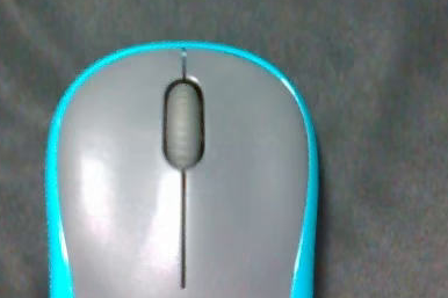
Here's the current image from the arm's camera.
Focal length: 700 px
- Say how far the tool tip is from the mouse at column 183, row 160. In millimeters, please. Roughly is fine. Tell me briefly.
- Roughly 25 mm.
